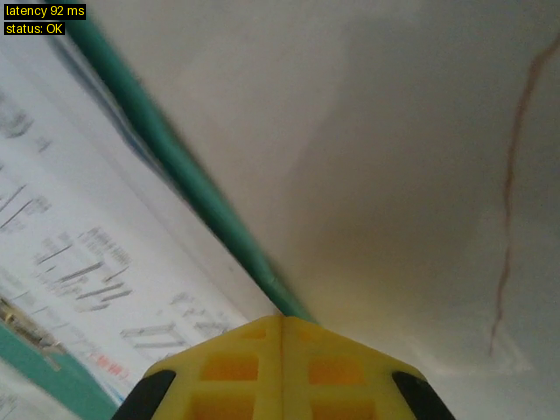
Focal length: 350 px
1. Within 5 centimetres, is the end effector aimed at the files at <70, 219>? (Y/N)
N
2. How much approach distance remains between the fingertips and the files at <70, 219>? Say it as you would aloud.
three centimetres
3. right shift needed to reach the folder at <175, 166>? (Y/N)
N
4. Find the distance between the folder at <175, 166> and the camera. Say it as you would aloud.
eight centimetres
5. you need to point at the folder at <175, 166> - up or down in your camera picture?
up
